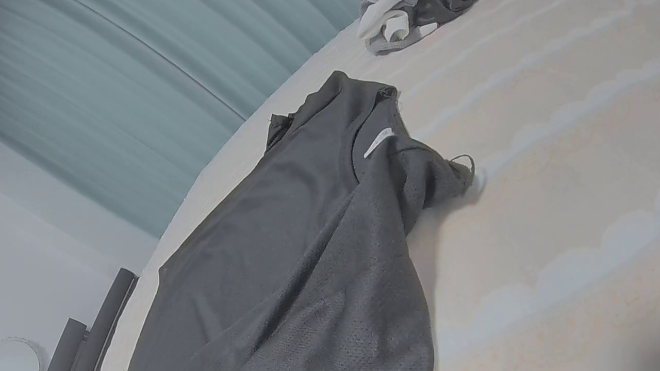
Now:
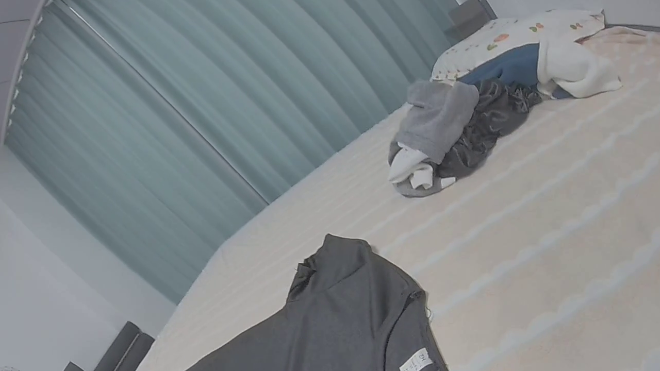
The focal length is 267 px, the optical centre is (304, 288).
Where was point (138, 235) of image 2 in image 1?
[117, 178]
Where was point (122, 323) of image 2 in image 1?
[116, 271]
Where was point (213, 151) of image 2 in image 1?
[181, 74]
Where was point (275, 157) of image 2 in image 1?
[249, 71]
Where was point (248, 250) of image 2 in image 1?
[224, 163]
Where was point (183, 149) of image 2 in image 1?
[150, 78]
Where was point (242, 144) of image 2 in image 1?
[211, 61]
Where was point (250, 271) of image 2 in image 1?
[223, 179]
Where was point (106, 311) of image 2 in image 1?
[99, 262]
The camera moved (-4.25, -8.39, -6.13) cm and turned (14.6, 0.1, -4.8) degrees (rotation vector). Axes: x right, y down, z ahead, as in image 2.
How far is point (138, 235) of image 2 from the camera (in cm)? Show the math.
Same point in image 1: (117, 178)
Lens distortion: too large to triangulate
Estimated depth ≈ 216.1 cm
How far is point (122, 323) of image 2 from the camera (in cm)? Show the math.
Same point in image 1: (116, 271)
Lens distortion: too large to triangulate
Estimated depth ≈ 222.3 cm
